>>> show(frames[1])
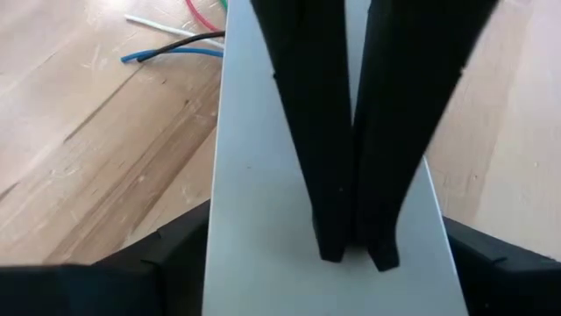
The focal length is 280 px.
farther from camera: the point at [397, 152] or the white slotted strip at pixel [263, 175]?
the white slotted strip at pixel [263, 175]
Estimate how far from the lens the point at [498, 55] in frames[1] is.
140 mm
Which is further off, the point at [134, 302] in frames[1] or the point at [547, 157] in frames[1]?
the point at [547, 157] in frames[1]
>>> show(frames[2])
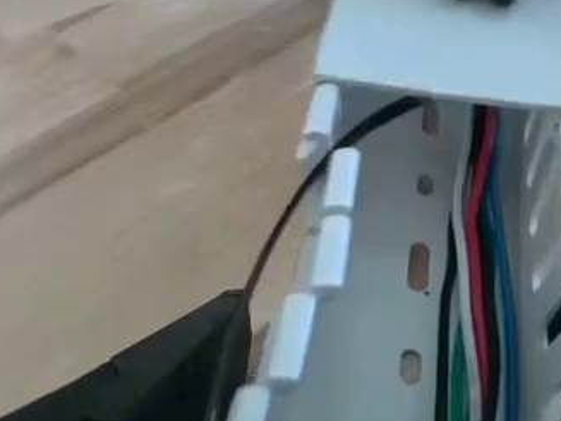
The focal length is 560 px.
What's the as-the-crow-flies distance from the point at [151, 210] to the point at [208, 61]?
62 mm
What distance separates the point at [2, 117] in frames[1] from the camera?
131 mm
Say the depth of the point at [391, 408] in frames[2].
116 mm
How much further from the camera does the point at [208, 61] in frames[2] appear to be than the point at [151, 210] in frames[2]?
36 mm
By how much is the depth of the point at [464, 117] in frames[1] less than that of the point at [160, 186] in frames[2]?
32 mm
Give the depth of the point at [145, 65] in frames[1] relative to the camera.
143 mm
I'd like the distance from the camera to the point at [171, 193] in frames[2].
156 mm
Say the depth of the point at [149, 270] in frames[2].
142 mm
